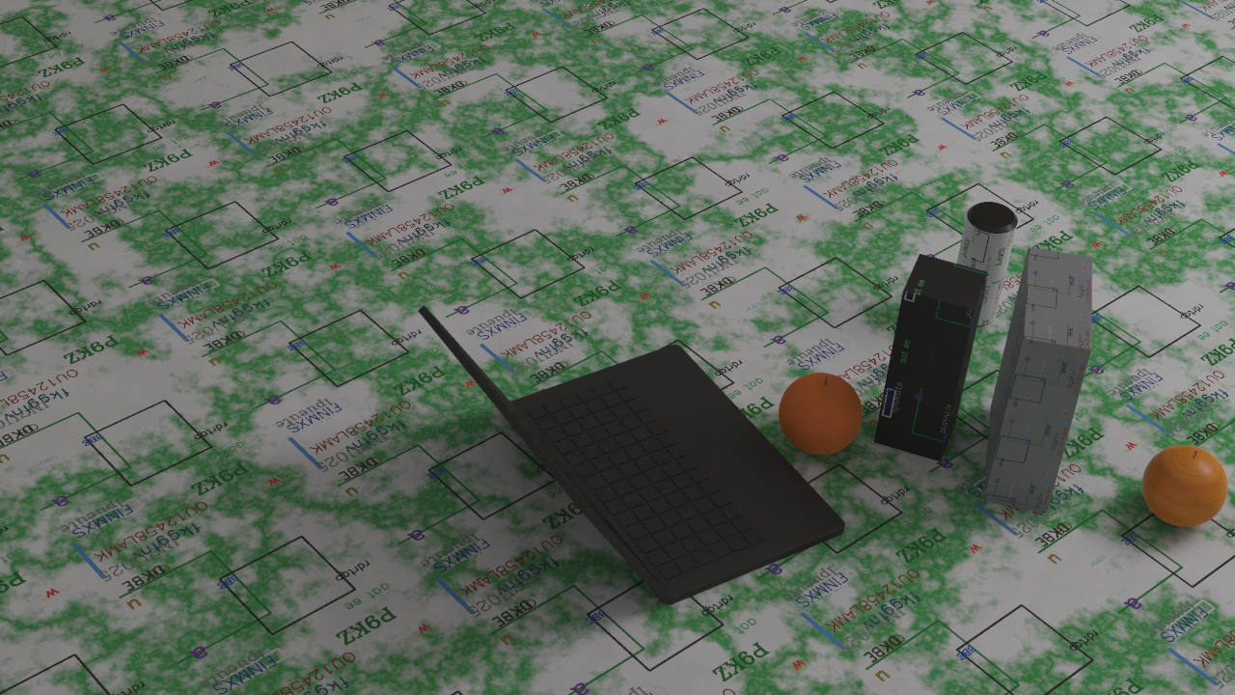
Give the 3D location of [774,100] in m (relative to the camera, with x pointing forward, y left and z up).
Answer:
(2.598, -0.192, 0.302)

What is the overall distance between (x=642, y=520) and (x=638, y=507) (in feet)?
0.061

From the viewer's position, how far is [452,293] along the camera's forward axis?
2.272 meters

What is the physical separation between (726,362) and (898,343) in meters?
0.231

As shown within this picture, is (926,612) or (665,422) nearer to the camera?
(926,612)

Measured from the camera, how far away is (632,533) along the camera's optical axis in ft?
6.548

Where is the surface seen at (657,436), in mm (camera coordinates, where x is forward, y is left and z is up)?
(2101, -40, -88)

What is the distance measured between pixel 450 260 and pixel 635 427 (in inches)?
13.26

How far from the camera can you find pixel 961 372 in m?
2.051

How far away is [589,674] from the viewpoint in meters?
1.877

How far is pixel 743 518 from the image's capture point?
79.53 inches

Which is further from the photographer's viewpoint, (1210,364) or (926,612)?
(1210,364)

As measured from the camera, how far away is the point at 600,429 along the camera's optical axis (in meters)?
2.104

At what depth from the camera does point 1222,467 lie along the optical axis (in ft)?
6.716

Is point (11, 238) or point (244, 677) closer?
point (244, 677)

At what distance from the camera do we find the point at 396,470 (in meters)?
2.059

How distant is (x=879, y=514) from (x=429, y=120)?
31.19 inches
